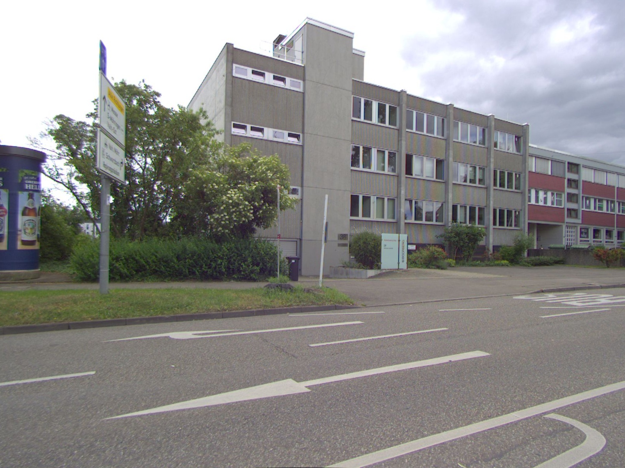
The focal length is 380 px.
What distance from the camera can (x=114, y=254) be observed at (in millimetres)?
13117

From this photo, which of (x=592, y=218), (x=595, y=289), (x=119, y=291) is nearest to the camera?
(x=119, y=291)

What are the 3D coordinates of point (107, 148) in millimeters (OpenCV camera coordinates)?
(-4820, -1927, 8919)

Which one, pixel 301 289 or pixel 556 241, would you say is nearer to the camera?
pixel 301 289

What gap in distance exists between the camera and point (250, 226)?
59.5ft

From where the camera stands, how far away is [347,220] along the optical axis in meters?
25.9

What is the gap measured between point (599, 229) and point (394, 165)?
3146 cm

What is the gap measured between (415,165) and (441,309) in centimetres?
2211

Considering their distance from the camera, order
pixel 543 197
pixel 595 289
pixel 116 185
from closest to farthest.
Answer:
pixel 595 289 < pixel 116 185 < pixel 543 197

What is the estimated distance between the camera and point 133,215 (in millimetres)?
18364

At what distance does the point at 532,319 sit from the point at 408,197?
25390 mm

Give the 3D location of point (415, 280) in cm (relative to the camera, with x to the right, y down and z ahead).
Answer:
(385, 167, 1446)

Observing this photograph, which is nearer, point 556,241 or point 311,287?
point 311,287

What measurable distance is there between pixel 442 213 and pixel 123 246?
79.4 feet

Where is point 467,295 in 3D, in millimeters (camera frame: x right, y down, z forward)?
(4867, 1863, 12208)

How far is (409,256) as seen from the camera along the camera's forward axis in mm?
23782

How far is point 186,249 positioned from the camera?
1342cm

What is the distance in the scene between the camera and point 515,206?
35.1m

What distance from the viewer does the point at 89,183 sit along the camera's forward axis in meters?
17.5

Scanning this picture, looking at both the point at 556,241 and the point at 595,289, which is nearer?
the point at 595,289

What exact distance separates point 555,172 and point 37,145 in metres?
43.7

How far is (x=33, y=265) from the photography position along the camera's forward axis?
41.6ft

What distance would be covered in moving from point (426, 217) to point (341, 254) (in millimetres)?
8421
